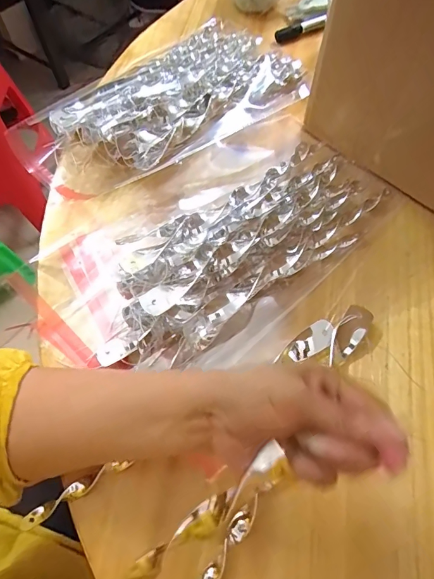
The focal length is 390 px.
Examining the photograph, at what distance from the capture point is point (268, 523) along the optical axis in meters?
0.298

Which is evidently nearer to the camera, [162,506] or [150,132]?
[162,506]

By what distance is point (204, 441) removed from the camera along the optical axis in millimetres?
238

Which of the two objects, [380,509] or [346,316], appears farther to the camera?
[346,316]

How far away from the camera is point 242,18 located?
0.653 meters

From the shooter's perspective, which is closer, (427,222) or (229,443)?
(229,443)

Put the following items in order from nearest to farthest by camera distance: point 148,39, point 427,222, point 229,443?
point 229,443 < point 427,222 < point 148,39

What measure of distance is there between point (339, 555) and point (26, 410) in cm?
24.9

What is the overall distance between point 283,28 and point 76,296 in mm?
528

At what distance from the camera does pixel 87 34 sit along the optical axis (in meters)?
1.784

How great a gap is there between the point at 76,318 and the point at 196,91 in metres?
0.328

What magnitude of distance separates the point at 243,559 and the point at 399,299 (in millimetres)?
268

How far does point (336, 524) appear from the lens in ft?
0.979

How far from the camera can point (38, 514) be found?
29.5 cm

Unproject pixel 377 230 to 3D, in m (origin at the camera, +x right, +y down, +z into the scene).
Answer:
(0.174, -0.064, 0.425)

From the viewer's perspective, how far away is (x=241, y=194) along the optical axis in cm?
40.7

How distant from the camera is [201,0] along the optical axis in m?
0.664

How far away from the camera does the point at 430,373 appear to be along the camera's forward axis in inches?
13.91

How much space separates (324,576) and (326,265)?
10.28 inches

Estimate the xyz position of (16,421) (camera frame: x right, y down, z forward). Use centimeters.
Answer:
(-13.7, 9.0, 26.8)

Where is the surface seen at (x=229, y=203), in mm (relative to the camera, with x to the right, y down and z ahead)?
(12, -86, 393)

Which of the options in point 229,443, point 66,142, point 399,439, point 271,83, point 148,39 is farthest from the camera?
point 148,39

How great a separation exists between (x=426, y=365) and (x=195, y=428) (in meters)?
0.236
